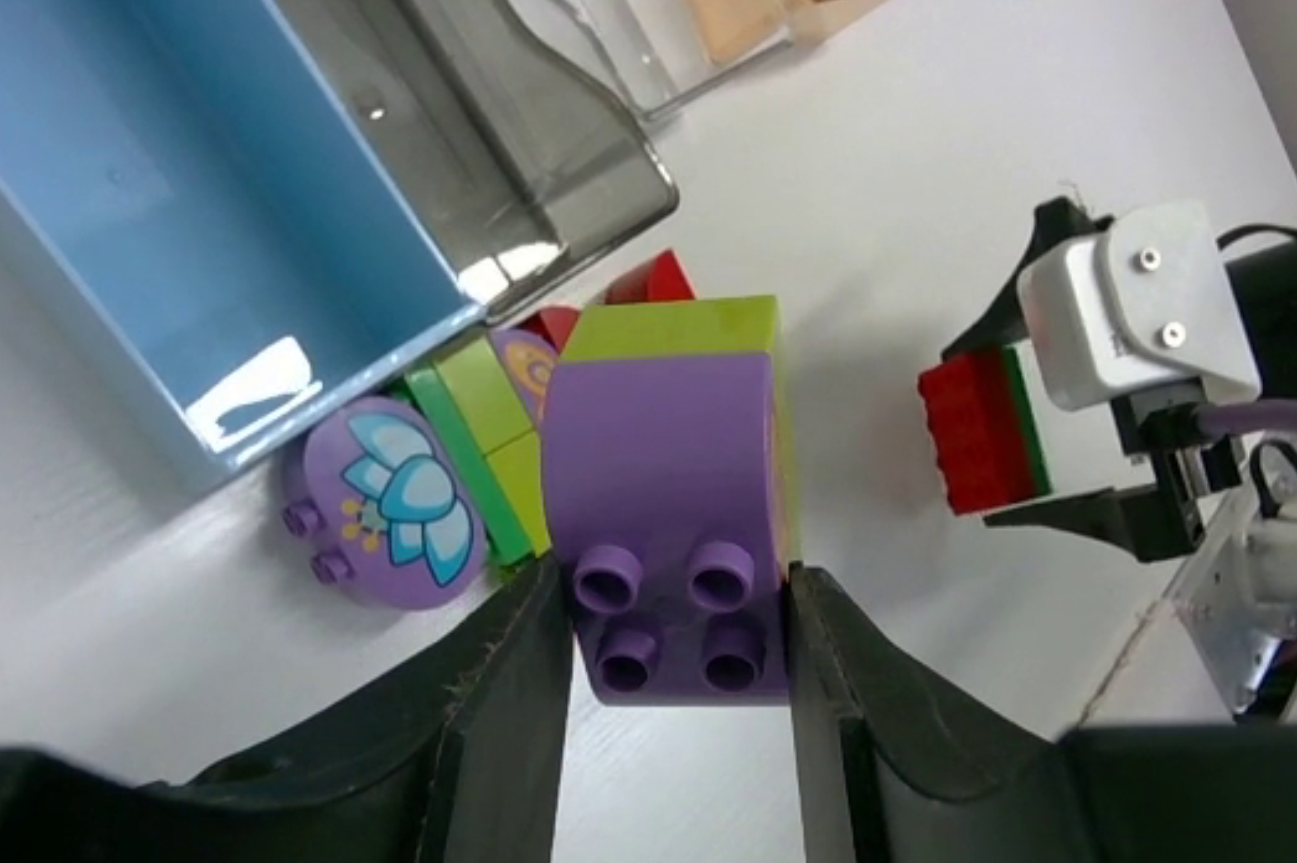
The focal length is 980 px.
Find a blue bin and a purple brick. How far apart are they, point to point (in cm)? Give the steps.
Blue bin: at (132, 122), depth ~ 26.8 cm
Purple brick: at (660, 494), depth ~ 13.3 cm
Gap in the image plane ~ 18.5 cm
Depth gap = 26.8 - 13.3 = 13.5 cm
Total distance = sqrt(gap in the image plane**2 + depth gap**2) = sqrt(18.5**2 + 13.5**2) = 22.9 cm
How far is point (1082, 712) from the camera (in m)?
0.474
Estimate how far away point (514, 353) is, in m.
0.296
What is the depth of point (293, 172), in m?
0.266
